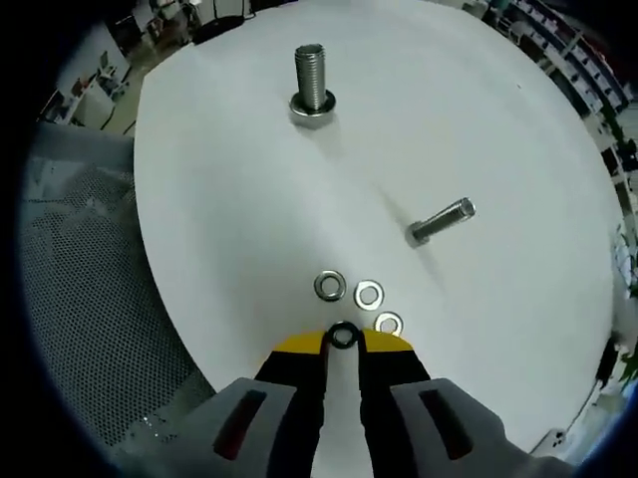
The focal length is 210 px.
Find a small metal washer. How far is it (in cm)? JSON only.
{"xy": [329, 274], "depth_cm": 13.1}
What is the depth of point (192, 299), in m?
0.124
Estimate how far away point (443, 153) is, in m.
0.152
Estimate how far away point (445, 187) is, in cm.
14.5
